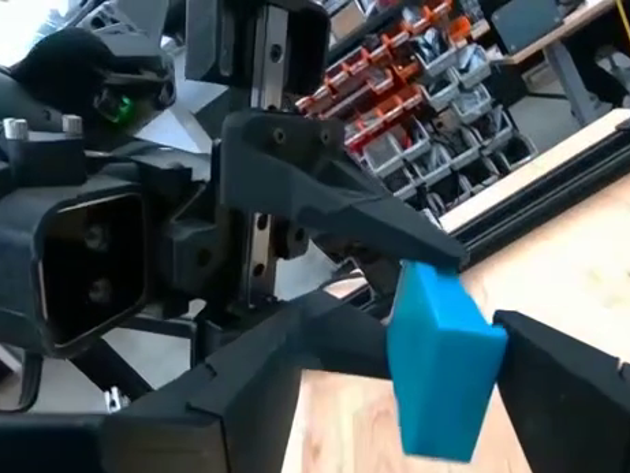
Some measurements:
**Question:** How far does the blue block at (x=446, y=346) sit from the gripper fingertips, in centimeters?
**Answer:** 2.1 cm.

